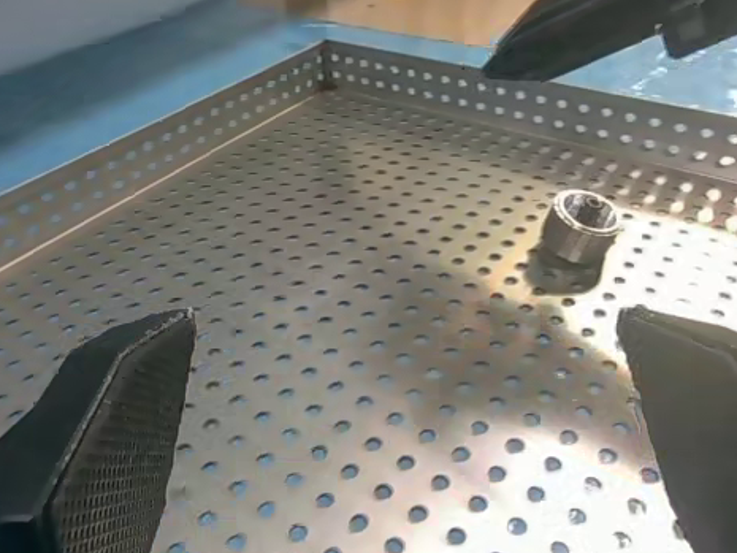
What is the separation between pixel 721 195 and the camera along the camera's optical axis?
352mm

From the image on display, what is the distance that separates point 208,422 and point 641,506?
0.16 metres

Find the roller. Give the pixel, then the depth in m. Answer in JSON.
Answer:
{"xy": [580, 224], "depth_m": 0.299}

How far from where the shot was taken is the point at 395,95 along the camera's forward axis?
46.1 cm

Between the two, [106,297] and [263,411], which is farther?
[106,297]

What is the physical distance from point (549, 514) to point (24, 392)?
8.37 inches

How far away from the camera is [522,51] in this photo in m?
0.27

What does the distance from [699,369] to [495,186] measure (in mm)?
293

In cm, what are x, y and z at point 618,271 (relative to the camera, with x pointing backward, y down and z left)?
(-30.6, -0.2, -12.0)

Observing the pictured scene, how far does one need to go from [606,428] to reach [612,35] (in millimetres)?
155

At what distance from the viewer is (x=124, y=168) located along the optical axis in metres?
0.37

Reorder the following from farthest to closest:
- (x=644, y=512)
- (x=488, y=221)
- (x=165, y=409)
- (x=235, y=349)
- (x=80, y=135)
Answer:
(x=80, y=135), (x=488, y=221), (x=235, y=349), (x=644, y=512), (x=165, y=409)

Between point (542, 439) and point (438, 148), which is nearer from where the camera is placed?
point (542, 439)

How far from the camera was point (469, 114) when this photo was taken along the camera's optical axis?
1.418ft

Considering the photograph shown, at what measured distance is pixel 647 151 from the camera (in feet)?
1.24

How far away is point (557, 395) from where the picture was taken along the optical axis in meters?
0.25

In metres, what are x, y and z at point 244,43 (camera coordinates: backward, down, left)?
(-0.582, -0.219, 0.116)

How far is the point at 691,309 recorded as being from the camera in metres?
0.28
